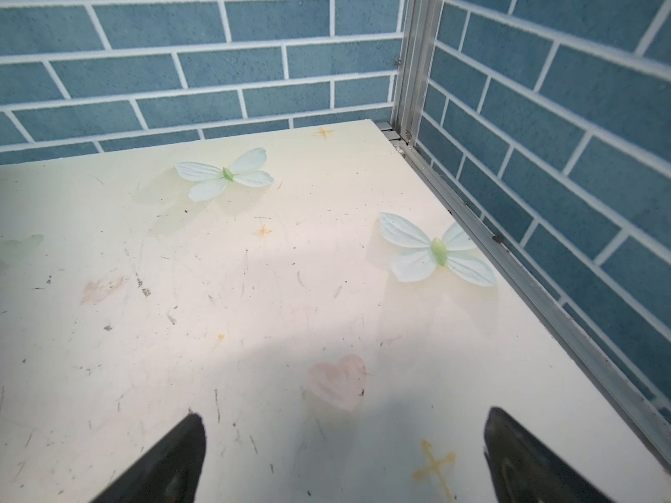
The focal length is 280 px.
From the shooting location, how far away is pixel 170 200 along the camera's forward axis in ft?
0.971

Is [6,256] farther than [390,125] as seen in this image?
No

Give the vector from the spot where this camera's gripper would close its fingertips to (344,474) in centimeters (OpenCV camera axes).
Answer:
(0.4, 5.5, 5.1)

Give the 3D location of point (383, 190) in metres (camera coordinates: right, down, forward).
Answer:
(0.054, -0.061, 0.312)

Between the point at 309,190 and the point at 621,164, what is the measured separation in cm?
25.8

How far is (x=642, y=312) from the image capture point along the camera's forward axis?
20.7cm

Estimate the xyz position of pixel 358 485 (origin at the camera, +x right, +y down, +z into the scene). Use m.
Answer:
(0.012, 0.112, 0.140)

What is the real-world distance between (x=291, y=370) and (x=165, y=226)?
0.607ft

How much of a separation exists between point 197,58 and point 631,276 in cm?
46.9

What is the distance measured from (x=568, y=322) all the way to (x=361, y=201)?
0.727ft

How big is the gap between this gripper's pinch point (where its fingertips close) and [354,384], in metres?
0.087

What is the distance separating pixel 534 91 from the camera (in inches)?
10.21

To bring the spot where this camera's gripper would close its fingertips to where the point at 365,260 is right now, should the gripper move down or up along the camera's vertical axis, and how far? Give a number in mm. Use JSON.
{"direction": "up", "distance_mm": 46}

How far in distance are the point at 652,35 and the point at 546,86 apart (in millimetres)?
71

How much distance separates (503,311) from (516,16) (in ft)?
0.831

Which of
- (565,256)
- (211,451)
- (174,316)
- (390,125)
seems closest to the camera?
(211,451)

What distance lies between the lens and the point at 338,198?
30.2 cm

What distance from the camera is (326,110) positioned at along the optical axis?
0.428m

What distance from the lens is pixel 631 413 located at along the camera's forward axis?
0.192m

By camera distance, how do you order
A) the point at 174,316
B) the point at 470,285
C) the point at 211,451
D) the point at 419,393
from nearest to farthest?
the point at 211,451
the point at 419,393
the point at 174,316
the point at 470,285

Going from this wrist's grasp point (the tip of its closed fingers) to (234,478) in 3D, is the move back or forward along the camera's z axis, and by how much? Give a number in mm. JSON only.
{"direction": "forward", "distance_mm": 49}

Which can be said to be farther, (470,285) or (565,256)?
(565,256)

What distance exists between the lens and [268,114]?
408 millimetres

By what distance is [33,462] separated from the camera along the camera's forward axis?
0.147 meters

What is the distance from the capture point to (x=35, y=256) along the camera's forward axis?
0.244 meters

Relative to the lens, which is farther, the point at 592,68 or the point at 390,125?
the point at 390,125

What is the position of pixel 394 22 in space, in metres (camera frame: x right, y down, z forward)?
(0.077, -0.279, 0.380)
